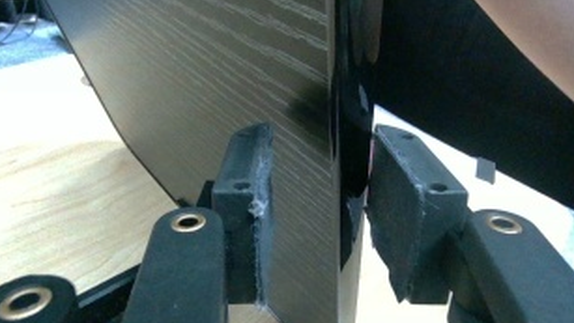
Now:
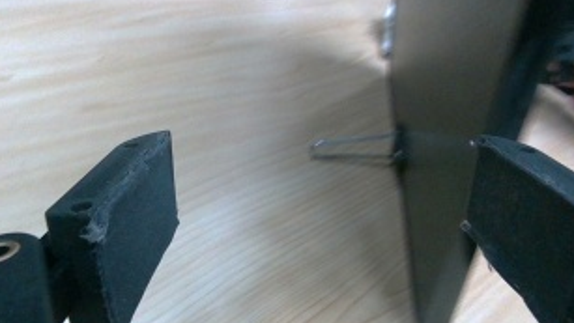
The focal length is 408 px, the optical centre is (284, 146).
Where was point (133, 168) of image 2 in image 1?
on the gripper
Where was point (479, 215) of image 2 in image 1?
on the gripper
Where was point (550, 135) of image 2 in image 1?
hidden
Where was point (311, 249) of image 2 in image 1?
out of view
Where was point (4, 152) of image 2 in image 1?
out of view
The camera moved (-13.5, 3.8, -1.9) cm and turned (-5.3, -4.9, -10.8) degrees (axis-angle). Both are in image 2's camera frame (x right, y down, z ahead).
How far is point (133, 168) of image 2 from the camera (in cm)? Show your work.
Match in image 1: it moves with the camera, so can't triangulate
Depth: about 8.0 cm
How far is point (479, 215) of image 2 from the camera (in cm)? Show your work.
Match in image 1: it moves with the camera, so can't triangulate
Depth: about 9.7 cm
